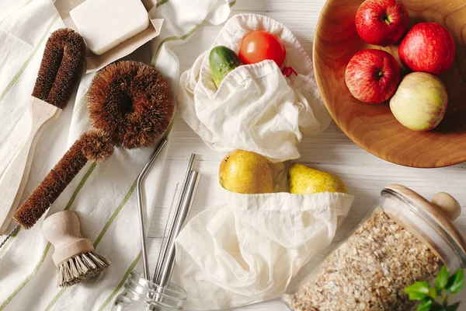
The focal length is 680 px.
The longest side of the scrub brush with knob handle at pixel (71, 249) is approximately 9.4 cm.
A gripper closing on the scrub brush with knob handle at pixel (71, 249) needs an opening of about 5.3 cm.
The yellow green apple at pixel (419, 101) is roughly 7.2 cm across.
